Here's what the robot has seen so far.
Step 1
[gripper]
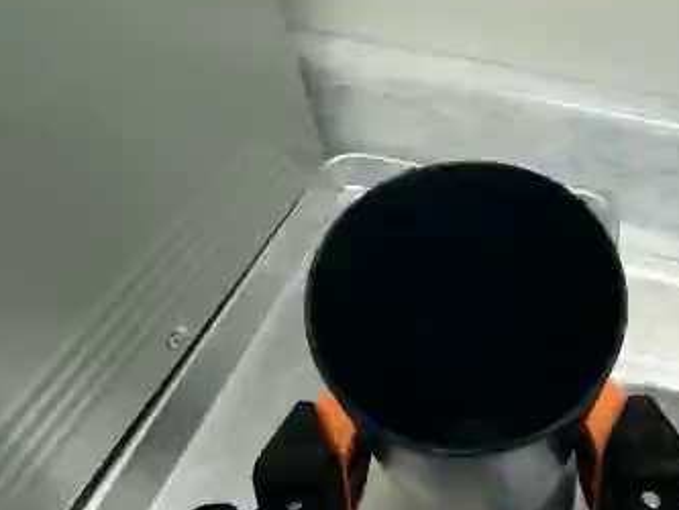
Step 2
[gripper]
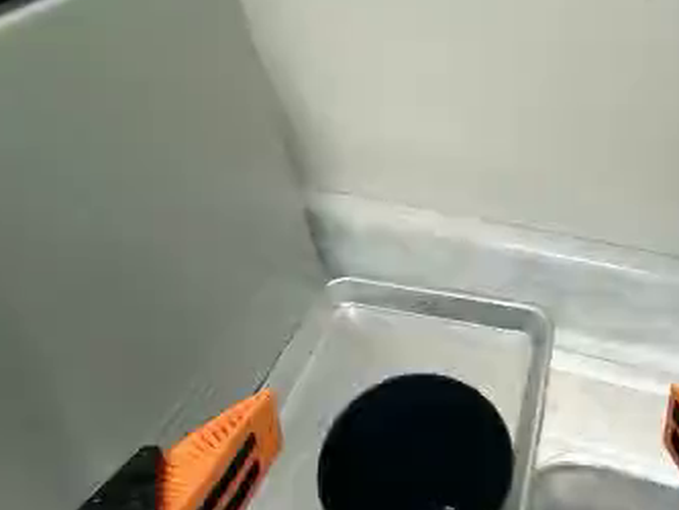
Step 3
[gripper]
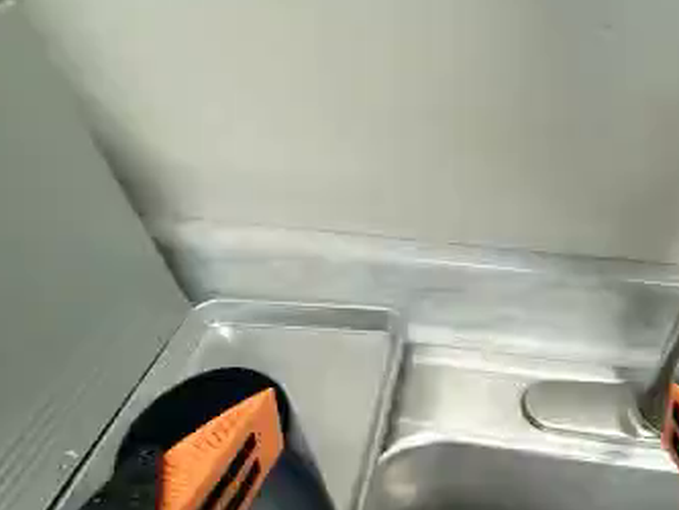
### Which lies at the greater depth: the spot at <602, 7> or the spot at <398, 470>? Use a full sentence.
When the spot at <602, 7> and the spot at <398, 470> are compared by camera distance, the farther is the spot at <398, 470>.

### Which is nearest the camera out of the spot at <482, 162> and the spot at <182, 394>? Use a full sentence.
Between the spot at <482, 162> and the spot at <182, 394>, the lens is nearest to the spot at <182, 394>.

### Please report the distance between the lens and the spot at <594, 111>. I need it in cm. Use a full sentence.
In camera coordinates, the spot at <594, 111> has a depth of 34.2 centimeters.

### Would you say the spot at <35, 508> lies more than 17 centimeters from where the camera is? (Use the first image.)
yes

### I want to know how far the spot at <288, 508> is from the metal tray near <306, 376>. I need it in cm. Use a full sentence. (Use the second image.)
As the crow flies, the spot at <288, 508> to the metal tray near <306, 376> is 11.8 centimeters.

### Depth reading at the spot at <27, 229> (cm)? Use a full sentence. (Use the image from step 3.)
From where the picture was taken, the spot at <27, 229> is about 39.8 centimeters away.

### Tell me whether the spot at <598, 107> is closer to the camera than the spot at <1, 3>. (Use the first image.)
no

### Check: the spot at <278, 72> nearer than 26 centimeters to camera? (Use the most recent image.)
no

